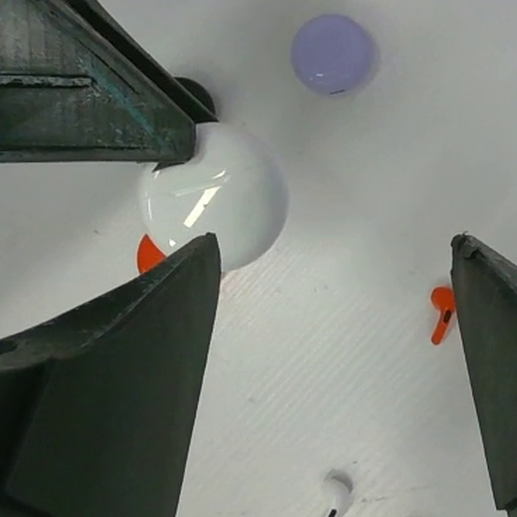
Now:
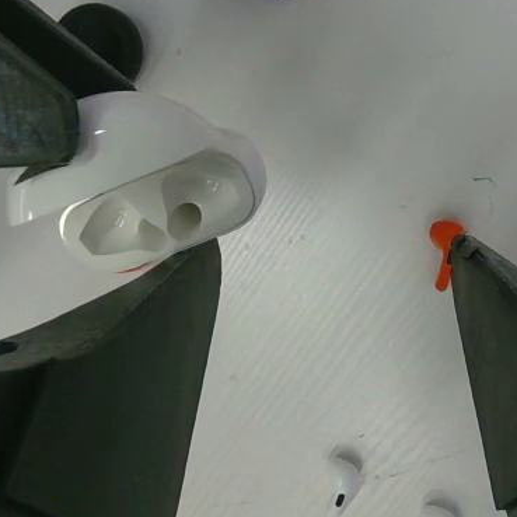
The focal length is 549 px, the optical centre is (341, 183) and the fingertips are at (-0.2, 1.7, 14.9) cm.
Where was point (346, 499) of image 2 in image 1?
[337, 515]
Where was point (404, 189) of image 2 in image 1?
[413, 258]
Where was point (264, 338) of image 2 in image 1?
[282, 368]
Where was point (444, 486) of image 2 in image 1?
[421, 513]
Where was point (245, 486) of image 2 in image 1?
[248, 498]
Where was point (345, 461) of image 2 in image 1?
[339, 482]
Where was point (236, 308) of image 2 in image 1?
[262, 340]
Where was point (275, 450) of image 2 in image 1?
[279, 467]
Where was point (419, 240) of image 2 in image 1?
[422, 300]
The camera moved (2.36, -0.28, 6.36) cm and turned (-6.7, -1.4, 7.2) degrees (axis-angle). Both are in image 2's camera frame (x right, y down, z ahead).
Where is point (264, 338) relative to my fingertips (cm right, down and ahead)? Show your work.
Match in image 1: (282, 368)
Lens distortion: small
Without the rotation = (282, 368) rotated by (6.7, 1.4, -7.2) degrees = (316, 304)
Parallax in x = 316 - 264 = 52 px
Pixels from centre = 316 - 341 = -25 px
Depth = (focal length * move right - pixels from centre * move ahead) / parallax = (549 * 2.36 - (-25) * 6.36) / 52 = (1295.64 - (-159)) / 52 = 1454.64 / 52 = 28.0 cm
Right of the camera = (x - centre x) * depth / focal length = (264 - 341) * 28.0 / 549 = -3.9 cm
Down from the camera = (y - centre y) * depth / focal length = (338 - 183) * 28.0 / 549 = 7.9 cm
From the fingertips = (right, down, depth) - fingertips = (-3.9, 7.9, 28.0) - (-0.2, 1.7, 14.9) = (-3.7, 6.2, 13.1) cm
If I closed now, would that point be between the fingertips? no
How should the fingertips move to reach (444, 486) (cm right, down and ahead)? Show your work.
Match in image 1: (421, 513)
Lens distortion: small
Without the rotation = (421, 513) rotated by (6.7, 1.4, -7.2) degrees = (464, 420)
Parallax in y = 420 - 486 = -66 px
Pixels from centre = 420 - 183 = 237 px
Depth = (focal length * move down - pixels from centre * move ahead) / parallax = (549 * (-0.28) - 237 * 6.36) / (-66) = (-153.72 - 1507.32) / (-66) = -1661.04 / (-66) = 25.2 cm
Right of the camera ≈ 4.8 cm
Down from the camera ≈ 14.1 cm
From the fingertips = (right, down, depth) - fingertips = (4.8, 14.1, 25.2) - (-0.2, 1.7, 14.9) = (5.0, 12.4, 10.3) cm
If I closed now, would that point be between the fingertips? no
